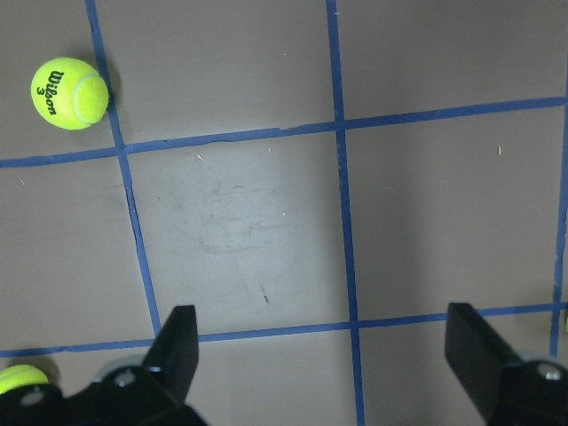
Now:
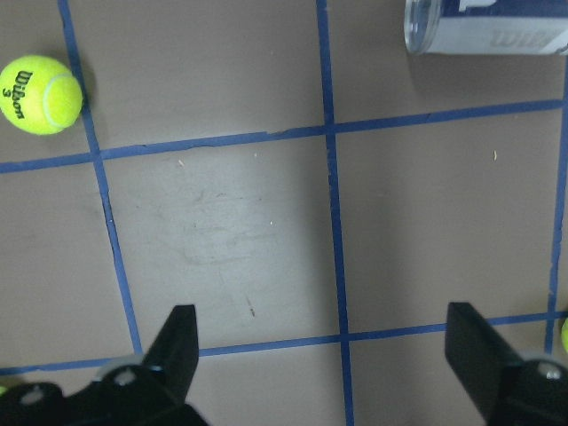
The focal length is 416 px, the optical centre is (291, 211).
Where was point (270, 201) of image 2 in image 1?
[283, 194]
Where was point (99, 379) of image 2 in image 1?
on the gripper
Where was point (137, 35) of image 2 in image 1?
[159, 38]
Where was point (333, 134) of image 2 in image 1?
[342, 130]
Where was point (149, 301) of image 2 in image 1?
[169, 287]
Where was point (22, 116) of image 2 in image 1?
[54, 112]
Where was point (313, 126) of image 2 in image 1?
[324, 122]
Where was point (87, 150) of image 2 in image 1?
[112, 145]
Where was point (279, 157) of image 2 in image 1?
[291, 152]
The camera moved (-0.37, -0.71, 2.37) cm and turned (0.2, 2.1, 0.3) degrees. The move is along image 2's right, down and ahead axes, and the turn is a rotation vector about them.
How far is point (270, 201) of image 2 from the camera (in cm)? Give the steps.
Match in image 1: (283, 194)
Lens distortion: small
With the camera's turn undone = (283, 194) rotated by (-0.2, -2.1, -0.3) degrees = (268, 196)
Disparity in y = 196 - 201 = -5 px, too small to triangulate
Estimated depth ≈ 44.0 cm
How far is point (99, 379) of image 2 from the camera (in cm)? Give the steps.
Match in image 1: it moves with the camera, so can't triangulate
Estimated depth ≈ 9.9 cm
